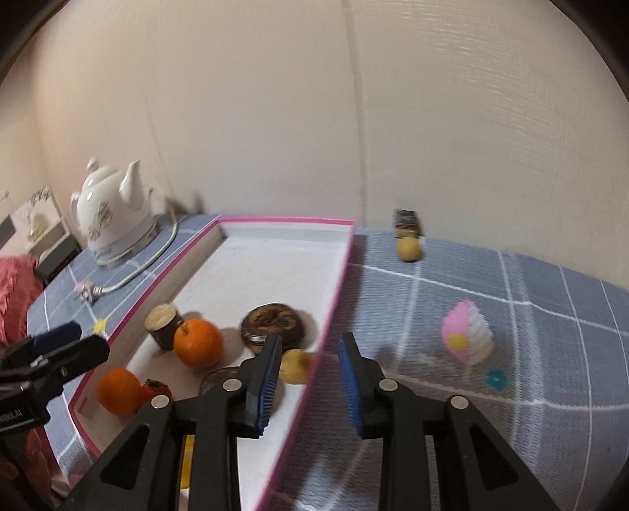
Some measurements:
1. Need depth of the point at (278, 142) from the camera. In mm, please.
282
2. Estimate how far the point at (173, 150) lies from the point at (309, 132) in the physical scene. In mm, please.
279
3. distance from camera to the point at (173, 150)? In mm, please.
358
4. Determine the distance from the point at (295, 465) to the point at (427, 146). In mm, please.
303
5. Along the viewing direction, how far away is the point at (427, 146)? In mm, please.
210
